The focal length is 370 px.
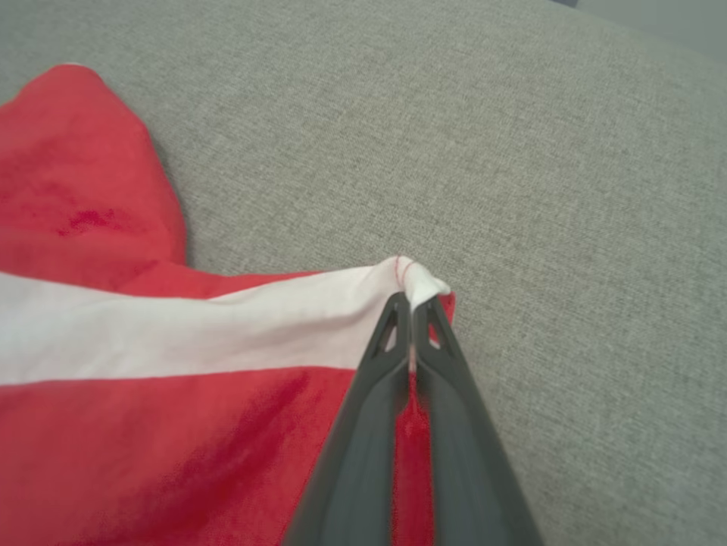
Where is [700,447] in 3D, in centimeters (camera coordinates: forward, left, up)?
(10.4, -10.4, -5.4)

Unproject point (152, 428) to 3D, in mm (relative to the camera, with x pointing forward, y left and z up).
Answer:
(97, 53, -39)

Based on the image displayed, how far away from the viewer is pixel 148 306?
0.108 metres

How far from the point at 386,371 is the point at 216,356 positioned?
57 millimetres

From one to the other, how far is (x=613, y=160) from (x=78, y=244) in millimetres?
199

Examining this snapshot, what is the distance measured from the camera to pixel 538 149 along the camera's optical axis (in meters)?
0.150

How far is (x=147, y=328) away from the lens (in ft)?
0.349

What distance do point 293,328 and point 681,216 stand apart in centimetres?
15.3

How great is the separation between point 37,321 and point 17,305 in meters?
0.010

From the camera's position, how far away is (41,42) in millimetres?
194

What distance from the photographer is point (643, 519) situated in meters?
0.098

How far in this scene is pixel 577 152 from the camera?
14.9cm

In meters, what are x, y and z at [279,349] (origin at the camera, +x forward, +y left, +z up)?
(0.110, 0.024, -0.022)

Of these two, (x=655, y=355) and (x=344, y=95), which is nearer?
(x=655, y=355)

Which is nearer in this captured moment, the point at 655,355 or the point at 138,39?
the point at 655,355

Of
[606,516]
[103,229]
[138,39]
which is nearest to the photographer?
[606,516]

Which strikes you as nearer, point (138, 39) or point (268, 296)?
point (268, 296)

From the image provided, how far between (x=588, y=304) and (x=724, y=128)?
12.7 cm

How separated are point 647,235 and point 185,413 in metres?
0.166

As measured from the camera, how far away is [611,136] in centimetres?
15.3

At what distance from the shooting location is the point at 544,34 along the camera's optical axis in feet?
0.615

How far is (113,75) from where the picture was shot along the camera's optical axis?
17.8 cm

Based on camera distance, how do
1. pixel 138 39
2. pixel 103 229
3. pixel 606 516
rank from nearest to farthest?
1. pixel 606 516
2. pixel 103 229
3. pixel 138 39
